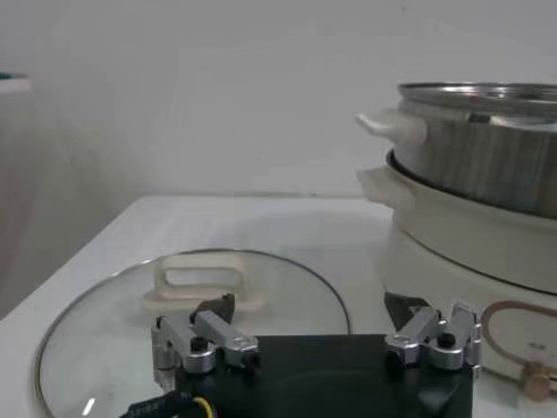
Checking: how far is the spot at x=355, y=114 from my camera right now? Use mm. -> 653
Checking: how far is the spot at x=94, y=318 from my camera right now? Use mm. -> 378
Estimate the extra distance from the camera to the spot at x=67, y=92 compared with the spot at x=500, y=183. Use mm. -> 412
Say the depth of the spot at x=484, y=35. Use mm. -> 595
